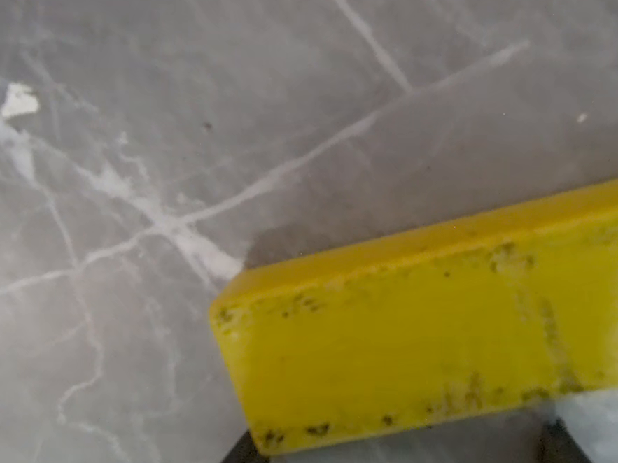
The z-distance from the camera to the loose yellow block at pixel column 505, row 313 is 7 centimeters.
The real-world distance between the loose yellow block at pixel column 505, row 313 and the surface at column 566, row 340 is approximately 1 centimeter.
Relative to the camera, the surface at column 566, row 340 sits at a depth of 7 centimeters.
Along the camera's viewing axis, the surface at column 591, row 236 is 6 centimeters out.
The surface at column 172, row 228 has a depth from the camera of 10 centimeters.
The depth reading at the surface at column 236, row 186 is 9 centimeters.
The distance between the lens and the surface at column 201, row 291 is 10 centimeters.
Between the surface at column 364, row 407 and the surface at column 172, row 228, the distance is 5 centimeters.
